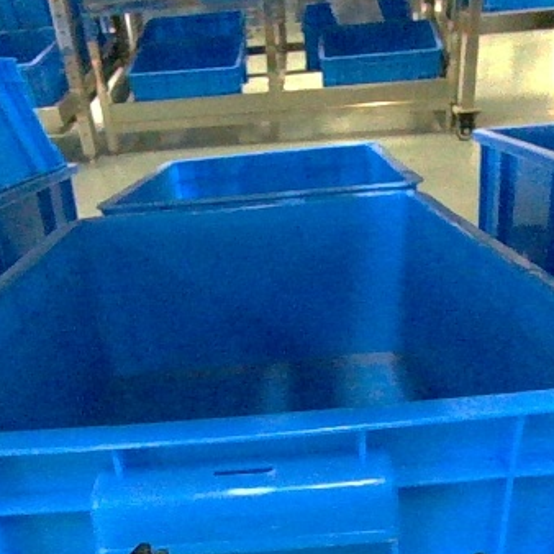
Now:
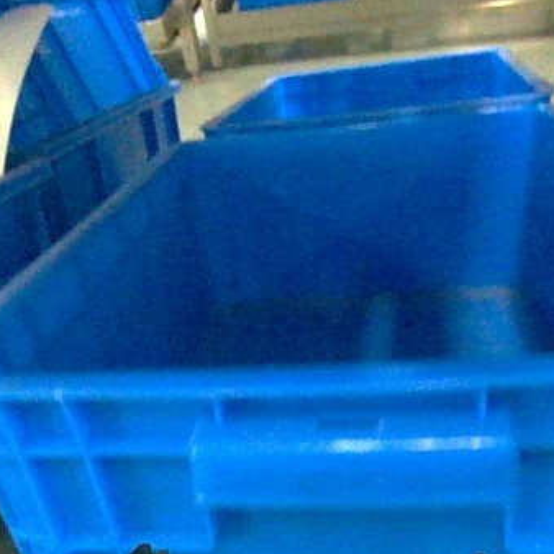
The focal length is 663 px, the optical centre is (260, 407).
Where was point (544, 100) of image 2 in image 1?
[412, 188]
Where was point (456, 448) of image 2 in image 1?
[342, 487]
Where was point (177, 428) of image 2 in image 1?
[78, 483]
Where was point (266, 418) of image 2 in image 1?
[164, 469]
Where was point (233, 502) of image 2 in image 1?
hidden
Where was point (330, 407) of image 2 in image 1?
[225, 456]
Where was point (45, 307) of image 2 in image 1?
out of view
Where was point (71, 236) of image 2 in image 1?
out of view
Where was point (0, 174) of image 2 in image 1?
out of view
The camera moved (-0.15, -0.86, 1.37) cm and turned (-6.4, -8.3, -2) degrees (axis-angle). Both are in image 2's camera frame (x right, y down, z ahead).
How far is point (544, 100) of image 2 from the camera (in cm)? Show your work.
In image 1: (412, 188)
Lens distortion: small
Corrected for the turn = (412, 188) rotated by (6.4, 8.3, 2) degrees = (537, 97)
Shift in x = 537 - 544 = -7 px, too small to triangulate
Estimated depth ~ 53.5 cm
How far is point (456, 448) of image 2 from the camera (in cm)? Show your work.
In image 1: (342, 487)
Lens distortion: small
Corrected for the turn = (342, 487) rotated by (6.4, 8.3, 2) degrees = (439, 418)
Shift in y = 418 - 448 = -30 px
Pixels from centre = 418 - 407 = 11 px
Depth = (focal length * move down - pixels from centre * move ahead) / shift = (663 * (-0.86) - 11 * 1.37) / (-30) = (-570.18 - 15.07) / (-30) = -585.25 / (-30) = 19.5 cm
